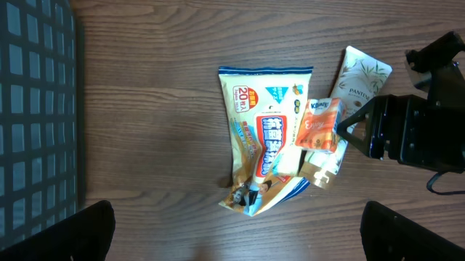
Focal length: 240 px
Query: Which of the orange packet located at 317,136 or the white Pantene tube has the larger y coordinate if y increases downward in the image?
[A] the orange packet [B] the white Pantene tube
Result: A
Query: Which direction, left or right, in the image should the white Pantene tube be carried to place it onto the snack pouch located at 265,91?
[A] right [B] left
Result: B
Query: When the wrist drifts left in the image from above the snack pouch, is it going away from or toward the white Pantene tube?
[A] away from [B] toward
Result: A
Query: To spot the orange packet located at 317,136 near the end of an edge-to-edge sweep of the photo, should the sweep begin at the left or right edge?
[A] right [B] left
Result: B
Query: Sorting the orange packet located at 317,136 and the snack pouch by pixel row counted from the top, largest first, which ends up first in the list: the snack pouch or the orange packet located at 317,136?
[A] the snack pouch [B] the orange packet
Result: B
